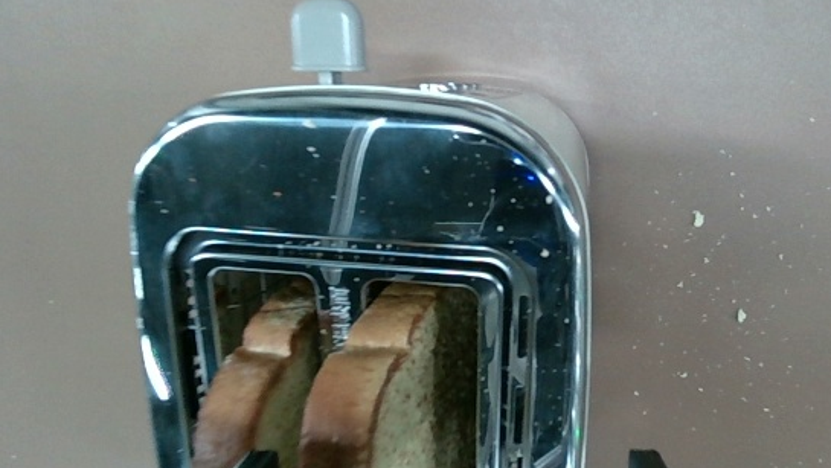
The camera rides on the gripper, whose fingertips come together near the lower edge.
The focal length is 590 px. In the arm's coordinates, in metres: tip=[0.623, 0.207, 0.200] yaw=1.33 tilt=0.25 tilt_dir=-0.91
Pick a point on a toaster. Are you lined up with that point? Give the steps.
Toaster: at (365, 186)
Going straight down, the gripper lands at: (474, 408)
Offset right in the image ≈ -0.030 m
Offset up in the image ≈ 0.072 m
Image right, in the arm's axes = (cos(yaw), sin(yaw)) = (cos(1.33), sin(1.33)) = (0.238, 0.971)
Image up, in the arm's axes = (-sin(yaw), cos(yaw)) = (-0.971, 0.238)
Move = offset right · image right + offset up · image up = -0.030 · (0.238, 0.971) + 0.072 · (-0.971, 0.238) = (-0.077, -0.012) m
Target = tip + move = (0.623, 0.207) + (-0.077, -0.012) = (0.546, 0.195) m
Length of the move = √((-0.077)² + (-0.012)²) = 0.078 m
Lined up (within 0.02 m)? 0.078 ≥ 0.02, so no
